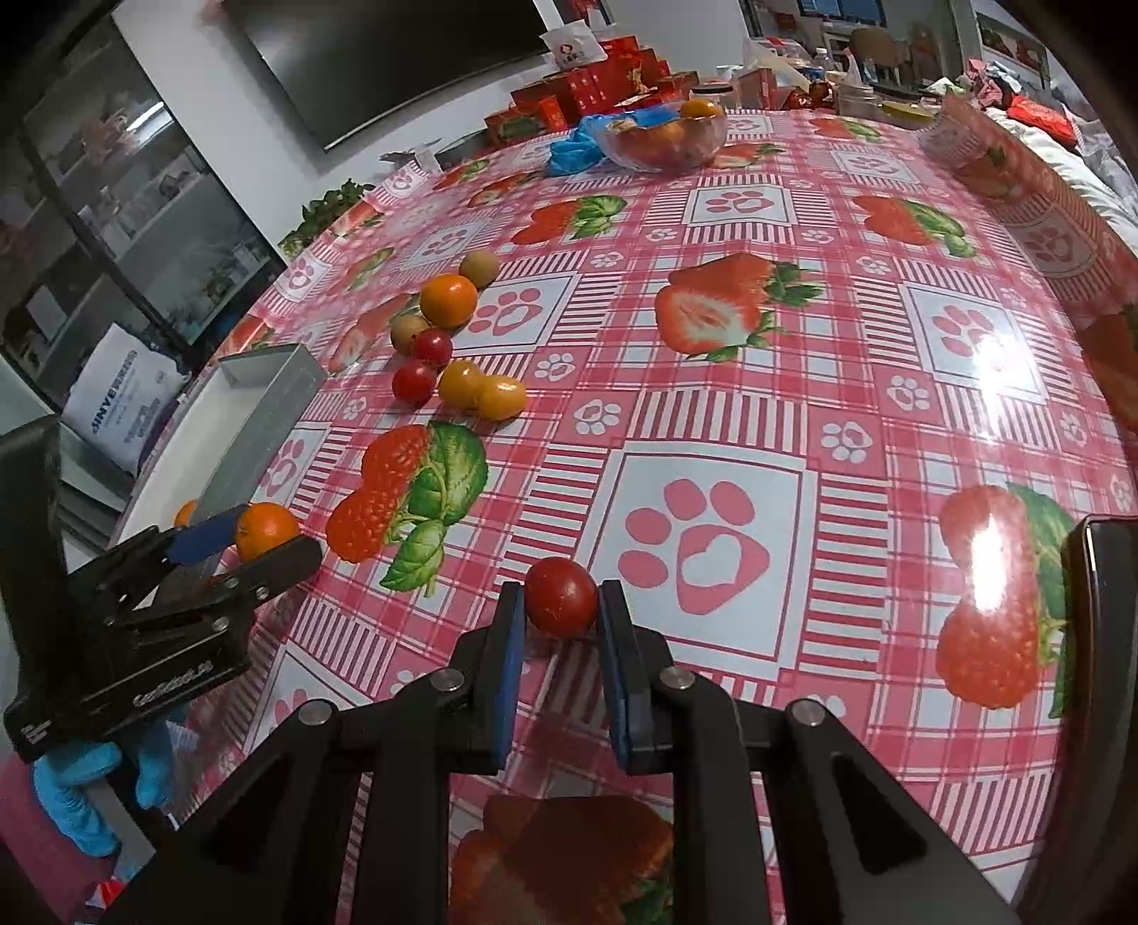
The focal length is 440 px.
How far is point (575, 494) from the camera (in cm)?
15.8
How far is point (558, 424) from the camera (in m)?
0.179
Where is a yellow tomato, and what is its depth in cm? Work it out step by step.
Pixel: (503, 393)
Edge pixels: (478, 394), (525, 402)
Apparent size = √((525 - 478)² + (402 - 394)²) = 48 px
Actual size ≈ 2.1 cm
Depth = focal length · actual size / apparent size = 440 · 2.1 / 48 = 19.2 cm
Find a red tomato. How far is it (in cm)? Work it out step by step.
Pixel: (559, 589)
Edge pixels: (561, 557), (561, 637)
Apparent size = 637 - 557 = 80 px
Actual size ≈ 2.2 cm
Depth = focal length · actual size / apparent size = 440 · 2.2 / 80 = 12.1 cm
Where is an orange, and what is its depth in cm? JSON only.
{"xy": [267, 525], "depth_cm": 17.3}
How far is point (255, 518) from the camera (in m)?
0.172
